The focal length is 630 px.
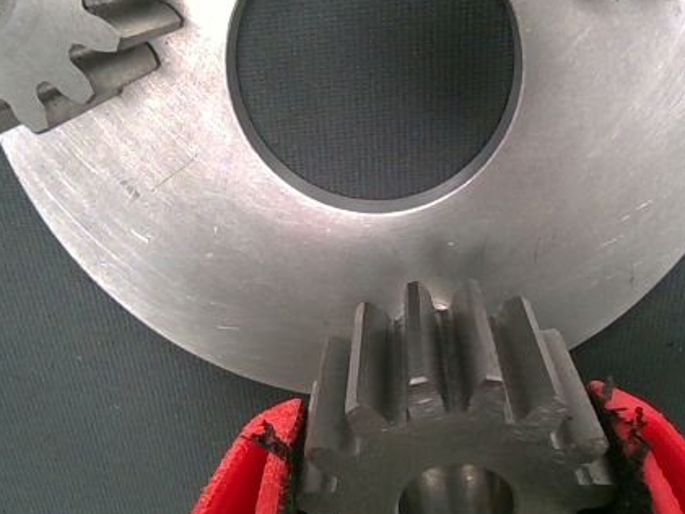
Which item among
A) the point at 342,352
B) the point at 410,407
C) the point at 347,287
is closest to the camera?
the point at 410,407

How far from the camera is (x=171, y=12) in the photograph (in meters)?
0.10

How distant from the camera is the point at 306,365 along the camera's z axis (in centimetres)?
13.3

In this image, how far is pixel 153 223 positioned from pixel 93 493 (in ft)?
0.28

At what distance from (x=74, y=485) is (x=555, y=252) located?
131 mm

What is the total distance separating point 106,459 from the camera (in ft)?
0.52

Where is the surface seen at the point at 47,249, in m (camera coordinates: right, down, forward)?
(-0.061, -0.002, 0.133)

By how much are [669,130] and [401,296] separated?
58 mm

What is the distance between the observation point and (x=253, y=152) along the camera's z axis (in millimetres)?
114

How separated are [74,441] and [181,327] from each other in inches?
2.02

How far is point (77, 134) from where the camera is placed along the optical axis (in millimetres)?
113

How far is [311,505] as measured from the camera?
80 millimetres

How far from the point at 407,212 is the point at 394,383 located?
0.04 meters

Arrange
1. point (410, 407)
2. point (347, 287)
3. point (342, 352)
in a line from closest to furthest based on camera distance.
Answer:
point (410, 407)
point (342, 352)
point (347, 287)

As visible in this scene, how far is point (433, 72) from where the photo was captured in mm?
111

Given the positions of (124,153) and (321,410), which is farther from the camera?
(124,153)

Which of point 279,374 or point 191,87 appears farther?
point 279,374

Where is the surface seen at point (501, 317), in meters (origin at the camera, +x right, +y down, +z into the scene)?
(0.024, 0.009, 0.092)

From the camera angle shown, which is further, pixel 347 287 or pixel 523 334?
pixel 347 287

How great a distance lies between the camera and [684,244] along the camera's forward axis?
0.12 m

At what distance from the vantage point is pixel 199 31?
0.344 feet

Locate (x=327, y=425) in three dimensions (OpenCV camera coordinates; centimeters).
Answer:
(-0.2, 2.1, 8.0)

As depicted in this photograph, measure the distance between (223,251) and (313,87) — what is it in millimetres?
35
